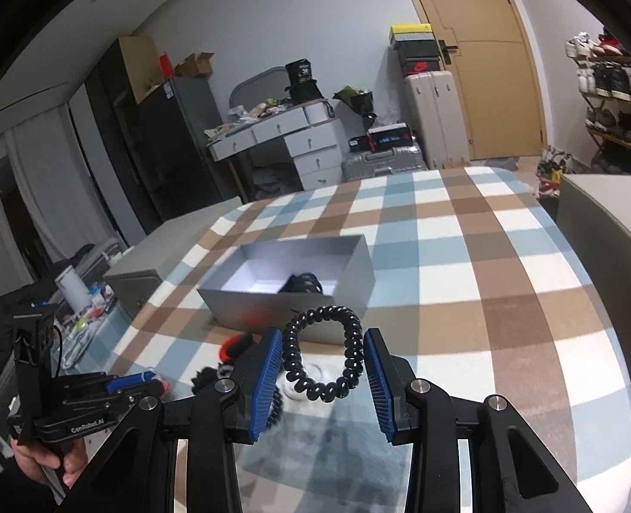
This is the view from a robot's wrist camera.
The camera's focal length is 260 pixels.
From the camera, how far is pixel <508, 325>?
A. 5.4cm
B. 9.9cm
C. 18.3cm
C. 18.3cm
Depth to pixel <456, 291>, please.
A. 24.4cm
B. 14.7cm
A. 24.4cm
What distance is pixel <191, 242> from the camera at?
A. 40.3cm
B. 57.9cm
B. 57.9cm
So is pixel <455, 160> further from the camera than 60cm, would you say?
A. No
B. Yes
B. Yes
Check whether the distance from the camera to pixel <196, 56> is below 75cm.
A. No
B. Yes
A. No
